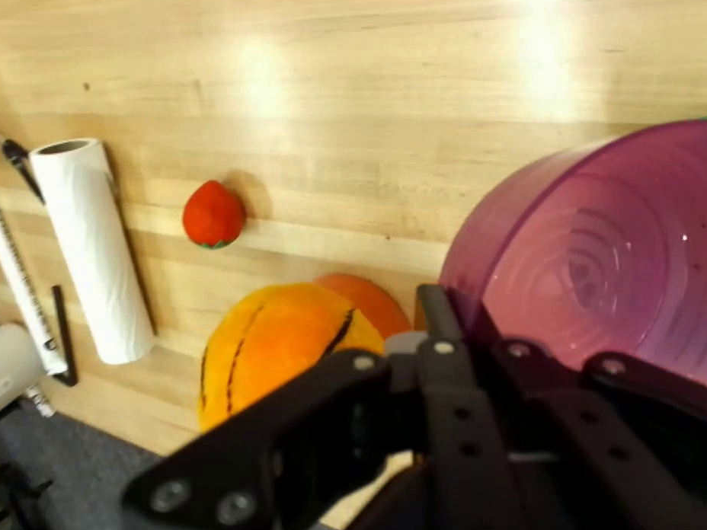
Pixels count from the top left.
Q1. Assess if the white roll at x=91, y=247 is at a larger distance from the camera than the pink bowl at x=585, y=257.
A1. Yes

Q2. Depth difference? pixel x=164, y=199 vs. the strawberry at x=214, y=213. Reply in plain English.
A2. It's 6.5 centimeters farther away.

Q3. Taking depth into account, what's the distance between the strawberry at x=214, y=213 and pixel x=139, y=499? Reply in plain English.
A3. I get 33.7 centimeters.

